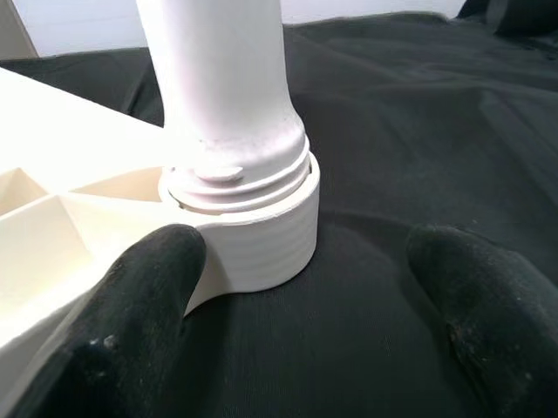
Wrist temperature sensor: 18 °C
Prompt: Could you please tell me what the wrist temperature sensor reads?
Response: It reads 18 °C.

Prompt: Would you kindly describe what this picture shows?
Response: A white cylindrical object stands in a round holder on a pale, compartmented piece, with a gripper's dark fingertips in the foreground and black cloth behind.

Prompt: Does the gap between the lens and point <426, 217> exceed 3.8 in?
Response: Yes.

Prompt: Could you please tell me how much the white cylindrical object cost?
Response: Sorry, the photo can't tell me that.

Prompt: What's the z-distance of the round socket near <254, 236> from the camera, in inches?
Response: 4.1 in.

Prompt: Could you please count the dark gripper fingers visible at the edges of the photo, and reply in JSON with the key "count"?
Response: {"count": 2}

